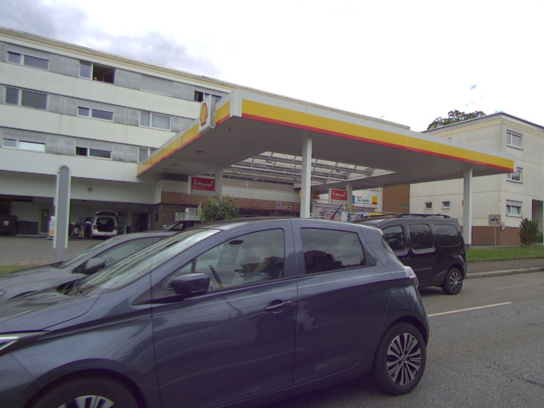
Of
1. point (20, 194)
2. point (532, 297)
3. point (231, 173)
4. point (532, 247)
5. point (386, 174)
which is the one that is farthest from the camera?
point (20, 194)

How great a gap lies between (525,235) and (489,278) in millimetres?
11916

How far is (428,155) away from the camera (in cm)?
1959

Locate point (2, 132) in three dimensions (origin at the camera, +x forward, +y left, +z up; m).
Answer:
(25.69, 17.39, 4.43)

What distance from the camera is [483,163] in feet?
64.5

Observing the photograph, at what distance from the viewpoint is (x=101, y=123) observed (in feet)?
93.2

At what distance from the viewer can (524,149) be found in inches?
1257

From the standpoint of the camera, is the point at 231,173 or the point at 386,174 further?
the point at 231,173

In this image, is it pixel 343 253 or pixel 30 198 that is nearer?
pixel 343 253

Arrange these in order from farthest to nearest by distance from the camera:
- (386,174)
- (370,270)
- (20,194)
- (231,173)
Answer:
(20,194) → (231,173) → (386,174) → (370,270)

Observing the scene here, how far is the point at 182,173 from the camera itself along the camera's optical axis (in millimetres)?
29666

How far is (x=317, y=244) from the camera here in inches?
142

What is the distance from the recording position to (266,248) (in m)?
2.99

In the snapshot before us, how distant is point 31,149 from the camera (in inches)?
1039

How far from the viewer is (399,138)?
16.7m

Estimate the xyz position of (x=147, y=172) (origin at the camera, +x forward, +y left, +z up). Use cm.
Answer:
(2978, 944, 228)

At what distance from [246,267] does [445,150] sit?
1764cm

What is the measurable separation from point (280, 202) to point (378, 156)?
13.8 meters

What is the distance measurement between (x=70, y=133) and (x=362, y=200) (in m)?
27.0

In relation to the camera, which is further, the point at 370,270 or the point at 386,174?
the point at 386,174

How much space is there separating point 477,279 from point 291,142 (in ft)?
32.5

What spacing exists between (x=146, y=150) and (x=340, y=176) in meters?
14.8

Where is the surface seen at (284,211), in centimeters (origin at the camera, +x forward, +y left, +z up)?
(3346, -110, -65)
